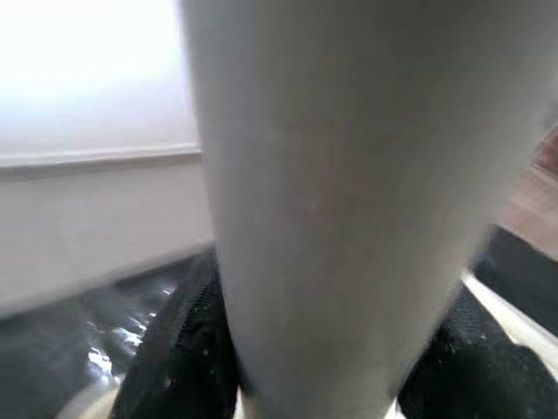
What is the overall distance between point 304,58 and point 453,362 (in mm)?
54

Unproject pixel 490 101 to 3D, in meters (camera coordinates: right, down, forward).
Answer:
(0.025, -0.013, 0.042)

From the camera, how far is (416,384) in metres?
0.065

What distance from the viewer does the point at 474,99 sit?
0.041 metres

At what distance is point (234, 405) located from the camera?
6.9 centimetres

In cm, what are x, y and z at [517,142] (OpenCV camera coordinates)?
(3.1, -0.9, 4.6)

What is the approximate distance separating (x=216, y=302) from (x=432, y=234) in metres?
0.039

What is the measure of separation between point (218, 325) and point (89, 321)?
184 mm

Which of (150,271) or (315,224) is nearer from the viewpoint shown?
(315,224)

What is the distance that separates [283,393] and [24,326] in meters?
0.195

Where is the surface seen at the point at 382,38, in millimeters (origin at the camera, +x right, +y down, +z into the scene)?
(11, -19, 39)

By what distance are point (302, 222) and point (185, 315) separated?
29 mm

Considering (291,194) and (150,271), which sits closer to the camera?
(291,194)

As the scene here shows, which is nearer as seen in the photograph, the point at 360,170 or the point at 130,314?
the point at 360,170

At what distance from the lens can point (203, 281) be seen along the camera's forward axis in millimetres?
70

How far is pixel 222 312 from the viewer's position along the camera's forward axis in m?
0.064

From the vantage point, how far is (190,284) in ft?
0.228

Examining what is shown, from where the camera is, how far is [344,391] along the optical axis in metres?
0.059

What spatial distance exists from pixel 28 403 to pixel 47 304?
55 millimetres

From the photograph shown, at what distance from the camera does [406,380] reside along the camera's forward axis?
0.066 m

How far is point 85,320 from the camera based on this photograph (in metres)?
0.211
